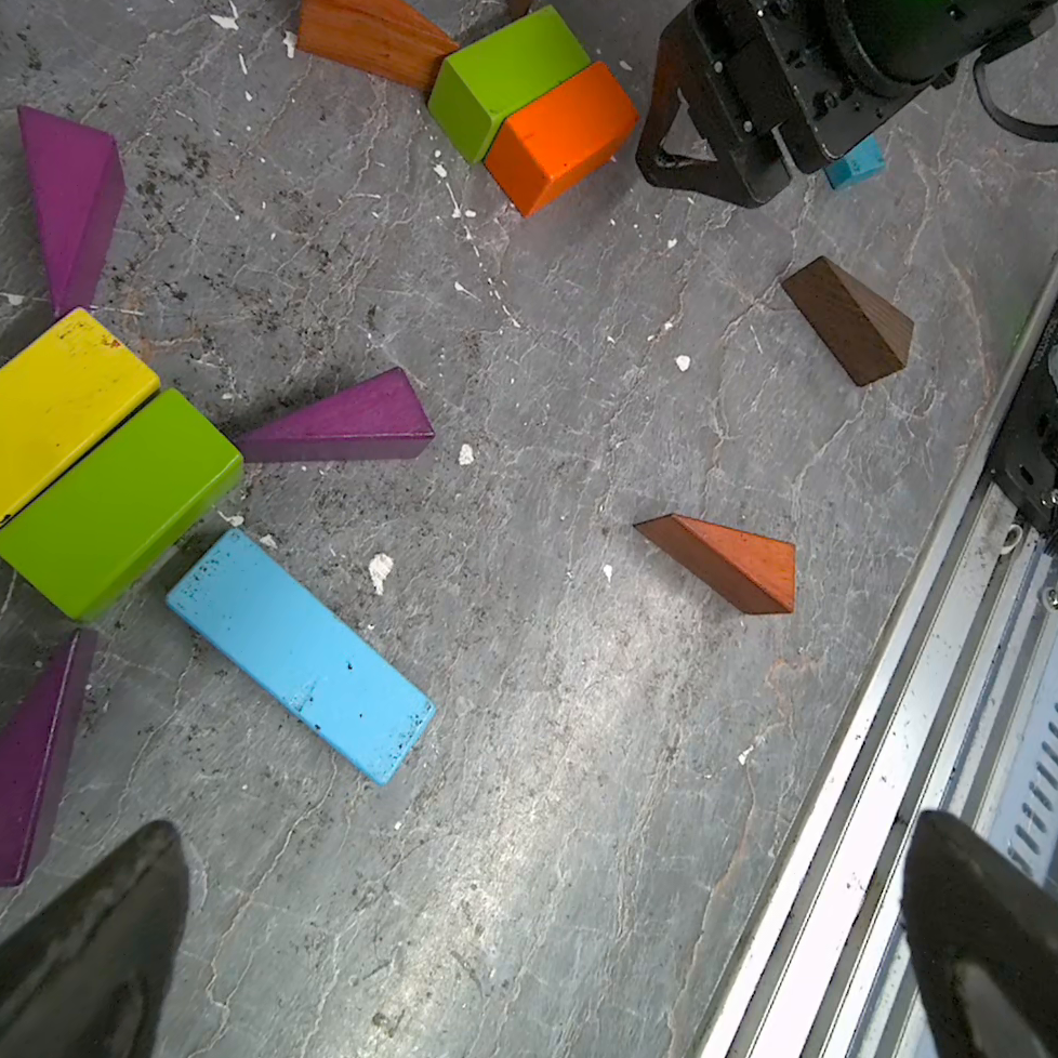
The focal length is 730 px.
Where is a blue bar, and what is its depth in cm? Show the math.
Pixel: (241, 600)
Edge pixels: (198, 563), (410, 750)
Apparent size = sqrt((410 - 198)^2 + (750 - 563)^2) = 283 px
Actual size: about 8.5 cm
Depth = focal length * actual size / apparent size = 730 * 8.5 / 283 = 21.9 cm
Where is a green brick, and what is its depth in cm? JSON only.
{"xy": [111, 515], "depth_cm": 20.0}
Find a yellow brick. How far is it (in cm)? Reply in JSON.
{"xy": [68, 388], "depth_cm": 20.3}
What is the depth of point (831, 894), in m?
0.296
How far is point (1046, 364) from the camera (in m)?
0.416
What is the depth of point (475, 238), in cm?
29.8
